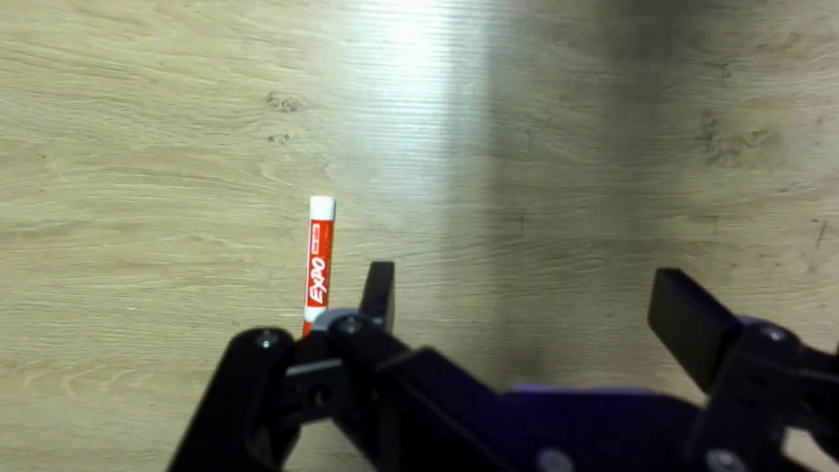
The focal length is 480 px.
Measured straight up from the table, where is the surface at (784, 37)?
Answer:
0.0 centimeters.
